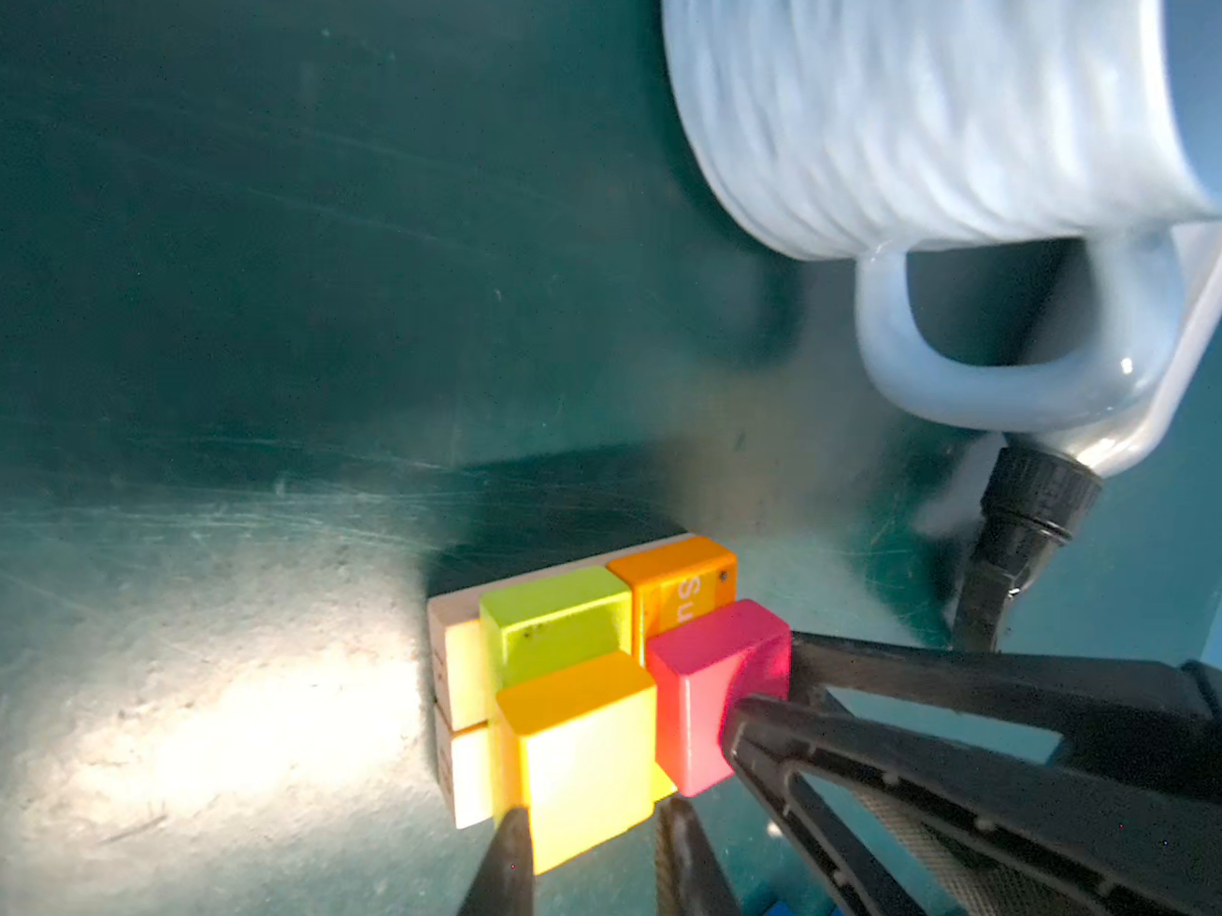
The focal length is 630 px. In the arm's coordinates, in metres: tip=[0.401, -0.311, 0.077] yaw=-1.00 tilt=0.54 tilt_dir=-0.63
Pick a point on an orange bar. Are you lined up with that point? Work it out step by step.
Orange bar: at (679, 580)
Where the gripper would land: (518, 734)
Gap right in the image ≈ 0.045 m
Gap up in the image ≈ 0.014 m
Image right, in the arm's axes = (cos(yaw), sin(yaw)) = (cos(-1.00), sin(-1.00)) = (0.540, -0.841)
Image up, in the arm's axes = (-sin(yaw), cos(yaw)) = (0.841, 0.540)
Move = gap right * image right + gap up * image up = 0.045 * (0.540, -0.841) + 0.014 * (0.841, 0.540) = (0.036, -0.030) m
New position = tip + move = (0.401, -0.311) + (0.036, -0.030) = (0.437, -0.341) m
Length of the move = sqrt(0.036^2 + (-0.030)^2) = 0.047 m
Lined up (within 0.02 m)? 0.047 >= 0.02, so no
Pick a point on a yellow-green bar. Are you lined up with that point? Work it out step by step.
Yellow-green bar: at (553, 621)
Where the gripper would land: (518, 734)
Gap right in the image ≈ 0.013 m
Gap up in the image ≈ 0.013 m
Image right, in the arm's axes = (cos(yaw), sin(yaw)) = (cos(-1.00), sin(-1.00)) = (0.540, -0.841)
Image up, in the arm's axes = (-sin(yaw), cos(yaw)) = (0.841, 0.540)
Move = gap right * image right + gap up * image up = 0.013 * (0.540, -0.841) + 0.013 * (0.841, 0.540) = (0.018, -0.004) m
New position = tip + move = (0.401, -0.311) + (0.018, -0.004) = (0.419, -0.315) m
Length of the move = sqrt(0.018^2 + (-0.004)^2) = 0.018 m
Lined up (within 0.02 m)? 0.018 < 0.02, so yes
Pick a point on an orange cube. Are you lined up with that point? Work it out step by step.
Orange cube: at (583, 756)
Where the gripper would land: (518, 734)
Gap right in the image ≈ 0.012 m
Gap up in the image ≈ -0.007 m
Image right, in the arm's axes = (cos(yaw), sin(yaw)) = (cos(-1.00), sin(-1.00)) = (0.540, -0.841)
Image up, in the arm's axes = (-sin(yaw), cos(yaw)) = (0.841, 0.540)
Move = gap right * image right + gap up * image up = 0.012 * (0.540, -0.841) + (-0.007) * (0.841, 0.540) = (0.001, -0.014) m
New position = tip + move = (0.401, -0.311) + (0.001, -0.014) = (0.402, -0.325) m
Length of the move = sqrt(0.001^2 + (-0.014)^2) = 0.014 m
Lined up (within 0.02 m)? 0.014 < 0.02, so yes
